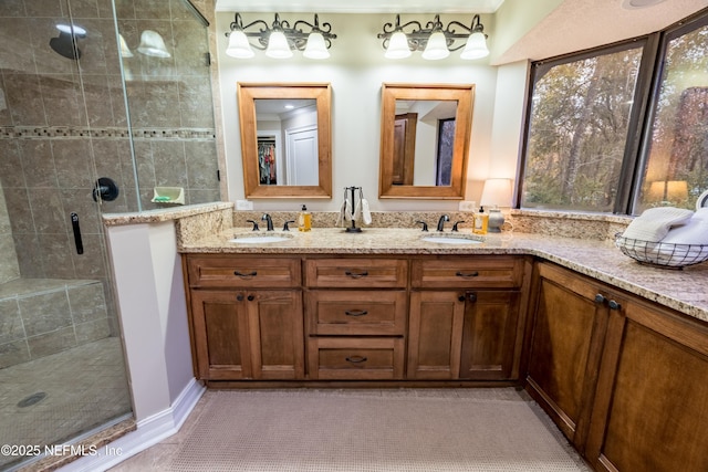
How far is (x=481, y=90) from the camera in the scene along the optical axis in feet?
6.53

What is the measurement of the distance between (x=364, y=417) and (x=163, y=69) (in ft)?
8.30

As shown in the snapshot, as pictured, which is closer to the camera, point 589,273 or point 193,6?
point 589,273

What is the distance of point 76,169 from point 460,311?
272 centimetres

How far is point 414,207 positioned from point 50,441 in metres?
2.33

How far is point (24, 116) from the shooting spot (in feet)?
6.05

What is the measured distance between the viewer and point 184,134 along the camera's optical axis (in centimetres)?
195

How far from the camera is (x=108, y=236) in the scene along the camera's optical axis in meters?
1.17

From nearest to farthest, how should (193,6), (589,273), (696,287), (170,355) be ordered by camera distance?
1. (696,287)
2. (589,273)
3. (170,355)
4. (193,6)

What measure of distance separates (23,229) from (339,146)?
234 centimetres

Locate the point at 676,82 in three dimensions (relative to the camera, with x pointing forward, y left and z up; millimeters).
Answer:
(1510, -1765, 842)

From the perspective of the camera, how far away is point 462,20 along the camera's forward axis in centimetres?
189

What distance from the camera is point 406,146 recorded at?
2.03 meters

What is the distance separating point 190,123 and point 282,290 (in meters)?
1.40

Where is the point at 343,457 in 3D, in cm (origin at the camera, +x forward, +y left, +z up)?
(127, 5, -102)

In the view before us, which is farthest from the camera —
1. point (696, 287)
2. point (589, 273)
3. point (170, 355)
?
point (170, 355)

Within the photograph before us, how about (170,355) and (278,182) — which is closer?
(170,355)

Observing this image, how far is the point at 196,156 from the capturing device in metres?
1.99

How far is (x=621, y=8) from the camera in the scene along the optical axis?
133cm

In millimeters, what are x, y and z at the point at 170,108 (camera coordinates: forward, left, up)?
(1898, 1260, 876)

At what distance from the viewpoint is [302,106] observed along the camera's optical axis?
197 cm

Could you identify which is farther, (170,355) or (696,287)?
(170,355)

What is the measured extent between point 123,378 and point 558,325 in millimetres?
2254
